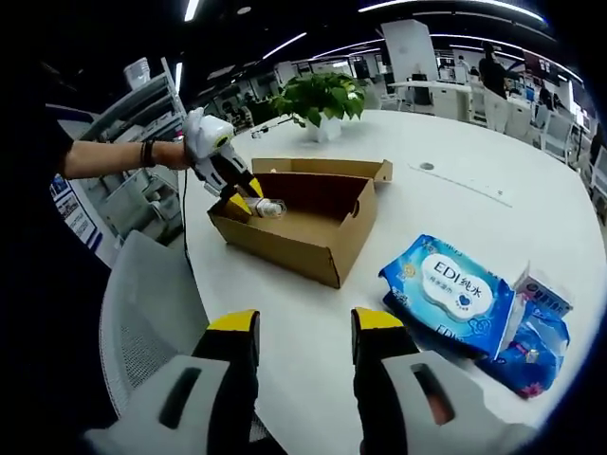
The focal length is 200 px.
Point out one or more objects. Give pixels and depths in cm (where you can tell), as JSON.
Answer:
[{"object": "white table", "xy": [314, 313], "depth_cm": 25.5}, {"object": "bottle", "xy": [269, 207], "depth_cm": 31.9}, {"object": "smaller blue pack", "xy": [533, 356]}, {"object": "potted plant", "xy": [322, 95], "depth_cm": 59.7}, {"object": "grey mesh chair", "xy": [142, 313]}]

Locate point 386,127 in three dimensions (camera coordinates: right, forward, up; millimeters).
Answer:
(347, 724, 409)

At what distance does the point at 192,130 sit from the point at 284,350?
33.4 centimetres

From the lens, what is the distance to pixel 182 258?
16.47 inches

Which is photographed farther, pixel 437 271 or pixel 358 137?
pixel 358 137

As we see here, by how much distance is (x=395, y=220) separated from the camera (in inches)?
13.30

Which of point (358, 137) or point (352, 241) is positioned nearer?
point (352, 241)

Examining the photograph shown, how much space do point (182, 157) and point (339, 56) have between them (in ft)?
20.84

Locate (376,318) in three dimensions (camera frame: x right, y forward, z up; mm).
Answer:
(36, 87, -47)

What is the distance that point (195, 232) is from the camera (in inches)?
20.38

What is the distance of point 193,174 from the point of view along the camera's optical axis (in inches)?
42.04

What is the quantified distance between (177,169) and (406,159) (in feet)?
1.83

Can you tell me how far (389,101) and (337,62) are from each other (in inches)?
146.81

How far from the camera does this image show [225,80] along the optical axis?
4.41 meters

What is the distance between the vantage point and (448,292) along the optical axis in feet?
0.56

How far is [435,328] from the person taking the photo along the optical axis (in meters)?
0.15

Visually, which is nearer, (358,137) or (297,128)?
(358,137)

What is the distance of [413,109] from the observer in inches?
122.89
